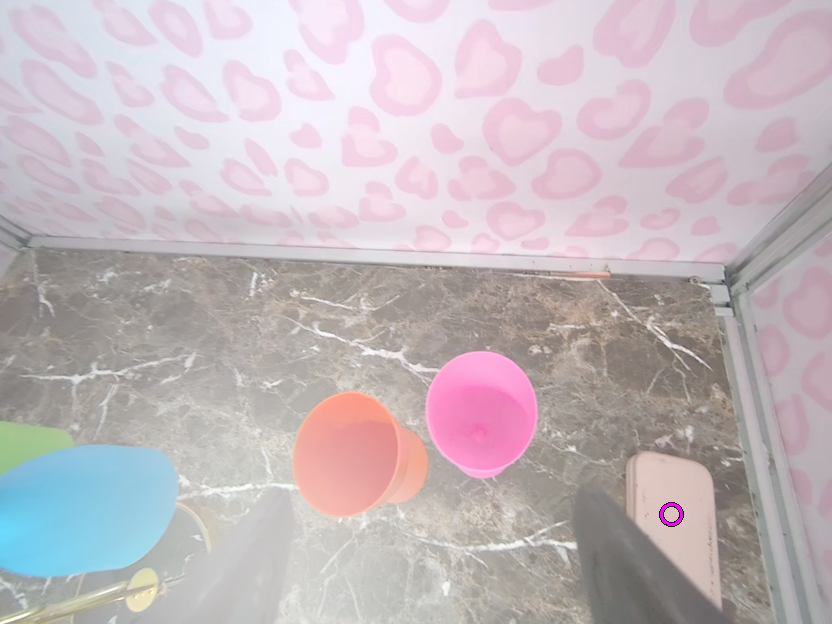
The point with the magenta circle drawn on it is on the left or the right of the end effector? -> right
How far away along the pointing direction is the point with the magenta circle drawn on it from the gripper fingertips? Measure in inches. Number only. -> 6.3
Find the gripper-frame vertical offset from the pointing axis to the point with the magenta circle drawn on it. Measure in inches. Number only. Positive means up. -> -9.4
